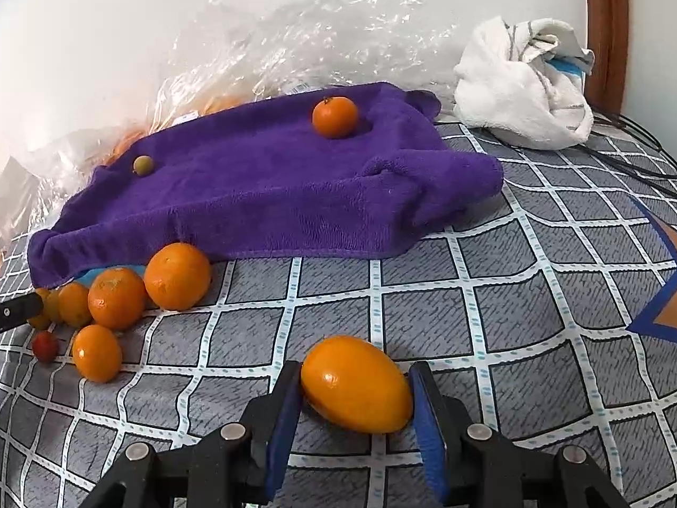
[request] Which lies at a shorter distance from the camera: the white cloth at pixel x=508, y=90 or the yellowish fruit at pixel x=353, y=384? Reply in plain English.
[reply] Depth-wise, of the white cloth at pixel x=508, y=90 and the yellowish fruit at pixel x=353, y=384, the nearer is the yellowish fruit.
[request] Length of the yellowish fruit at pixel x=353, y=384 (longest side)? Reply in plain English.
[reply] The maximum extent of the yellowish fruit at pixel x=353, y=384 is roughly 4.1 centimeters.
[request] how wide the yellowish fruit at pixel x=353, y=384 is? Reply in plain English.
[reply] From the image, the width of the yellowish fruit at pixel x=353, y=384 is estimated at 2.9 centimeters.
